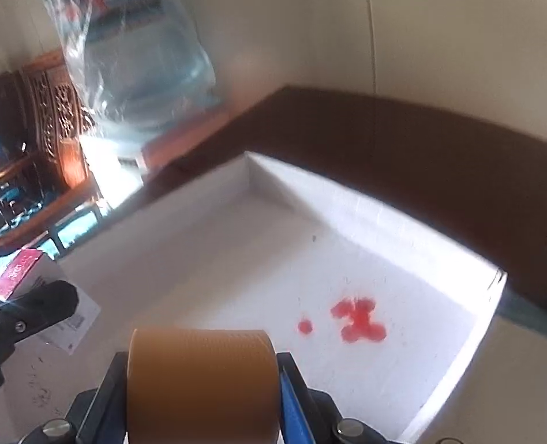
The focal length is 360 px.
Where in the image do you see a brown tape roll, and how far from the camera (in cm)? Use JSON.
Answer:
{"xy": [201, 393], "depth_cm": 9.3}

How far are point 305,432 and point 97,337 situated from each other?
0.20 m

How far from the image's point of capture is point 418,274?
245 millimetres

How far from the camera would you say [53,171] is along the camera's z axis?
116.3cm

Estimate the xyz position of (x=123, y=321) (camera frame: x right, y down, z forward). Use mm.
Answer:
(-108, 72, 234)

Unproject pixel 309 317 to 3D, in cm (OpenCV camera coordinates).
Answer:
(2.5, 6.2, 22.8)

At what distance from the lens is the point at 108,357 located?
0.21m

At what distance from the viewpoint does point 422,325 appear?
0.700 feet

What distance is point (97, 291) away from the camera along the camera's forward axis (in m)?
0.26

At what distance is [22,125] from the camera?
1200mm

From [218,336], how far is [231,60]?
2.321 feet

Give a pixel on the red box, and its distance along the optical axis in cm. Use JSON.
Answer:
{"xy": [19, 275], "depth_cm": 13.2}

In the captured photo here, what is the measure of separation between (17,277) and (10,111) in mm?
1601

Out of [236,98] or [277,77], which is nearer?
[277,77]

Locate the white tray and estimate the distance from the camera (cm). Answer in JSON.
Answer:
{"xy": [455, 373], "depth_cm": 14.9}

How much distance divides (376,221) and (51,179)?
1334mm

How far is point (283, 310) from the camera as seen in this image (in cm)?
23.4

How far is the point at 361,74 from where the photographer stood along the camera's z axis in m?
0.60

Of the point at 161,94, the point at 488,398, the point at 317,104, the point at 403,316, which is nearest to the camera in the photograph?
the point at 488,398

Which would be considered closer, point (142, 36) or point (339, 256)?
point (339, 256)
